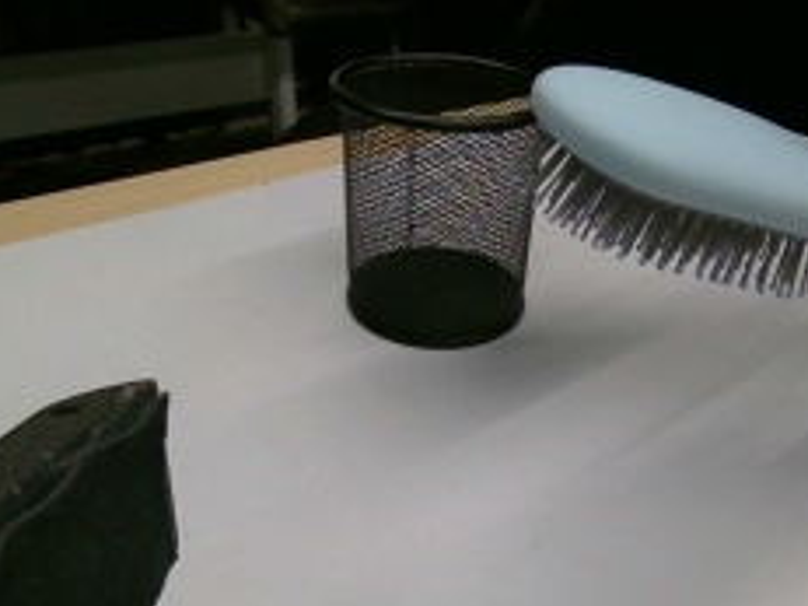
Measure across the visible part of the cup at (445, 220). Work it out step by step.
Real size ≈ 12.7 cm
Endpoints: (432, 54), (455, 344)
Size in pixels = √((455 - 432)² + (344 - 54)²) = 291 px
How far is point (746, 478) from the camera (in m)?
0.28
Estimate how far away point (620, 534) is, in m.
0.26
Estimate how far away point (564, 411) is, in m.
0.30
